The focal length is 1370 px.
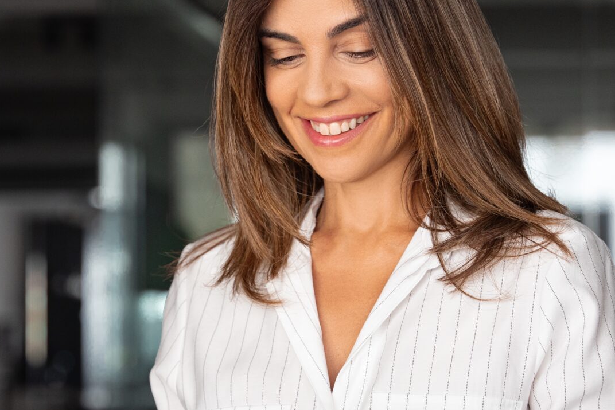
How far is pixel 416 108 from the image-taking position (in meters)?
1.19

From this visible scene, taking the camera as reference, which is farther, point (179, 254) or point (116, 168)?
point (116, 168)

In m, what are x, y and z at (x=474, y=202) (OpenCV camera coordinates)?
(0.14, 0.00, 1.22)

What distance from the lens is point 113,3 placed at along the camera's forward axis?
4729 millimetres

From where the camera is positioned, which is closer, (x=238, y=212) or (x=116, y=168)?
(x=238, y=212)

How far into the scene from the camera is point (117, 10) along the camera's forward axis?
473cm

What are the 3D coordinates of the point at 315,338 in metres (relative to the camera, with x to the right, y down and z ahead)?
(0.01, 0.12, 1.24)

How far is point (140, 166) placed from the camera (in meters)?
4.74

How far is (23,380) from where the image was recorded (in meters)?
13.1

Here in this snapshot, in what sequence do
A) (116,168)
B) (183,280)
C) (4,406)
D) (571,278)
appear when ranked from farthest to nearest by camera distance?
(4,406), (116,168), (183,280), (571,278)

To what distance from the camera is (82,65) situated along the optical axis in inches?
318

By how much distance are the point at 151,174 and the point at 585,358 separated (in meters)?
3.70

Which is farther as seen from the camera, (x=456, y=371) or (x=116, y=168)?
(x=116, y=168)

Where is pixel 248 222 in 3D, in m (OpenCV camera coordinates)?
(-0.06, 0.02, 1.34)

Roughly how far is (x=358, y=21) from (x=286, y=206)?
236 millimetres

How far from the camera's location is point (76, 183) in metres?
12.1

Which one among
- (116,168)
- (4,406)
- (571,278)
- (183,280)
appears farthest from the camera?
(4,406)

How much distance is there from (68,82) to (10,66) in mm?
365

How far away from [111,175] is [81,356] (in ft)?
29.3

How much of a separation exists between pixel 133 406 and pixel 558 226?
11.8 feet

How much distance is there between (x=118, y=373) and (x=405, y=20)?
11.9 feet

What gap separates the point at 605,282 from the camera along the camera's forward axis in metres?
1.19

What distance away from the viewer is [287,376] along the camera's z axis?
1235mm
